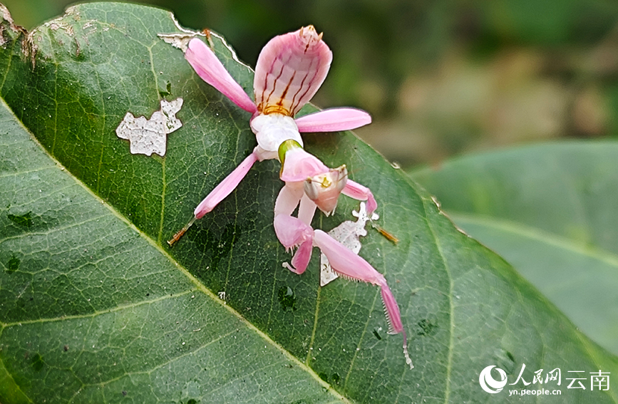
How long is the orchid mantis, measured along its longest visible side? 5.2 cm
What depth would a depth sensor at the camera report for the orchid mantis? 11.3 cm
